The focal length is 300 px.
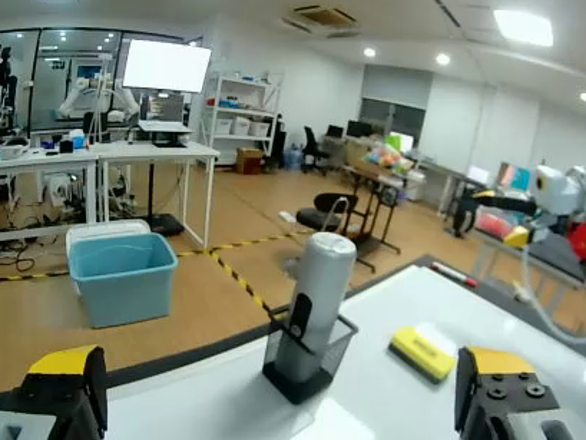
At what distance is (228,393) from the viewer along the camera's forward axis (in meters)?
0.309

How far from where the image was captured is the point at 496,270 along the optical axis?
283.0 centimetres

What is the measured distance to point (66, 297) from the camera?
132.2 cm

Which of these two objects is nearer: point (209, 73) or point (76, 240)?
point (76, 240)

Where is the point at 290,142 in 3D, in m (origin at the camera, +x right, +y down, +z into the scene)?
(-0.050, -1.452, 5.571)

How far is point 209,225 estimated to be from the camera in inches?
103.07

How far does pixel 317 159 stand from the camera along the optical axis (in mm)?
5773

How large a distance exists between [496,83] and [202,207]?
16.138 ft

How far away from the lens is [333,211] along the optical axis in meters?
1.837

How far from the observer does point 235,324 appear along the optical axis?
152.7cm

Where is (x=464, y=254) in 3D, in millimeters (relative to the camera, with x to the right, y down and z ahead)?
(2098, 416, 3264)

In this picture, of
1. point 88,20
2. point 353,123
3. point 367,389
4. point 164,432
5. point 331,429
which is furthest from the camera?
point 353,123

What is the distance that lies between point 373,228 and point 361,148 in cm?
248.7

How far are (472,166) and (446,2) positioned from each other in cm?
283.2

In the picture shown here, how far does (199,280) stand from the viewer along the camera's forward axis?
1.832 metres

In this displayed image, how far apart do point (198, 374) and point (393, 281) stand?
471mm

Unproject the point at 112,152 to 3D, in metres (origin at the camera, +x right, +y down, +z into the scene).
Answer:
(-1.063, -0.401, 1.534)

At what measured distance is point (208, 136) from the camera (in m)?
4.433

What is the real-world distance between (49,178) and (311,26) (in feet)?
13.983

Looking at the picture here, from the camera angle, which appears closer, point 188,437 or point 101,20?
point 188,437

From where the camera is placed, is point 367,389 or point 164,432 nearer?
point 164,432

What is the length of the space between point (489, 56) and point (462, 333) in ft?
13.560

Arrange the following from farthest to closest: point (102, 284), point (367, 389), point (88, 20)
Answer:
point (88, 20) > point (102, 284) > point (367, 389)
